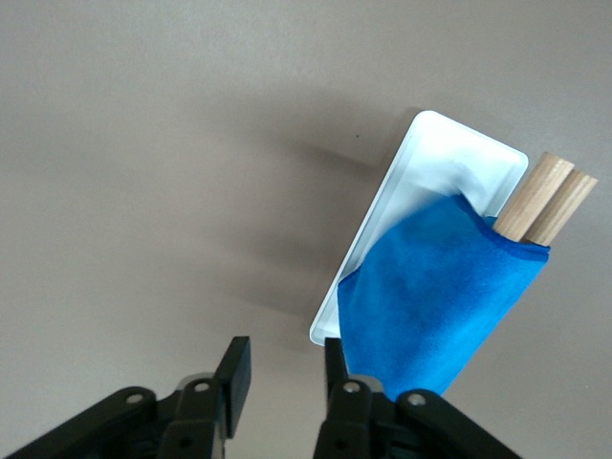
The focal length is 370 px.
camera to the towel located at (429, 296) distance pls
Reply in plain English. From the lens, the towel located at (429, 296) is about 9.2 inches away.
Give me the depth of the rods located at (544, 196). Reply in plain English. The distance from the camera to the rods located at (544, 196) is 7.5 inches.
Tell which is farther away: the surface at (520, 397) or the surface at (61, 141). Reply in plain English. Of the surface at (520, 397) and the surface at (61, 141), the one sitting further away is the surface at (520, 397).
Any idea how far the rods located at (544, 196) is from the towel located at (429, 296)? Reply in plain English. The estimated distance from the towel located at (429, 296) to the rods located at (544, 196) is 3.4 inches.
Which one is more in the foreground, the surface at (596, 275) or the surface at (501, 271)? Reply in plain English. Of the surface at (501, 271) and the surface at (596, 275), the one nearer the lens is the surface at (501, 271).
